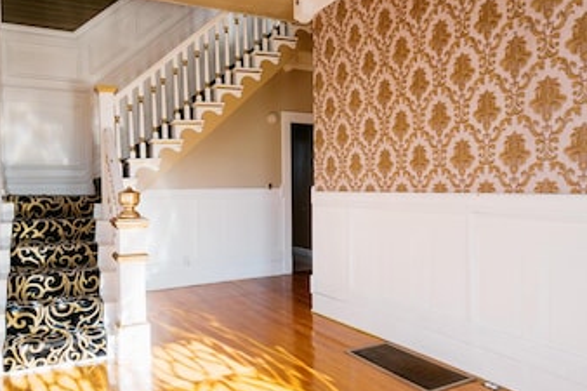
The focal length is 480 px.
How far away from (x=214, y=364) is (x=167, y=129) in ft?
8.65

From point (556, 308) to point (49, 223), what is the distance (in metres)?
3.69

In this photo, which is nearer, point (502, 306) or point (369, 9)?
point (502, 306)

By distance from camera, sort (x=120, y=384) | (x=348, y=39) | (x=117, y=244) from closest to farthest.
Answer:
(x=120, y=384) → (x=117, y=244) → (x=348, y=39)

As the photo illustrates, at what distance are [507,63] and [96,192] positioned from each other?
4.42 m

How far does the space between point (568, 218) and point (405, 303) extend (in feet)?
4.27

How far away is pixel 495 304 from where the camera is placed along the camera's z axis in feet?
9.09

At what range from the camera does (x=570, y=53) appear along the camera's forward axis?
7.86 feet

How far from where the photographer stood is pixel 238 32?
555cm

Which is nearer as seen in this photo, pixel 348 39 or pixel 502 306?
pixel 502 306

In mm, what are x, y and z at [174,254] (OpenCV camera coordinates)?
(-1410, 698, 5504)

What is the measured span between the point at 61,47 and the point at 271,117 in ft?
8.44

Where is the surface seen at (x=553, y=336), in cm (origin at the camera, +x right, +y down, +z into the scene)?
(132, 72, 249)

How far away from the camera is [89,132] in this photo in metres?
5.41

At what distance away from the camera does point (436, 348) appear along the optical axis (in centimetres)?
312

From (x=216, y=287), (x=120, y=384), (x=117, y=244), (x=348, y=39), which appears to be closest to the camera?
(x=120, y=384)

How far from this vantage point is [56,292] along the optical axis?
131 inches

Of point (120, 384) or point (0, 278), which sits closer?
point (120, 384)

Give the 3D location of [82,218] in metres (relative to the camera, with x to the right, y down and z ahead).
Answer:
(-1.95, 0.21, 4.27)

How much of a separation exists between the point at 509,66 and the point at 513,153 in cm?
47

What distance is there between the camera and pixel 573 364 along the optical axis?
2.38m

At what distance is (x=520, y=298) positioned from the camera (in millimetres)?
2645

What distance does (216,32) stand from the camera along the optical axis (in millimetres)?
5486
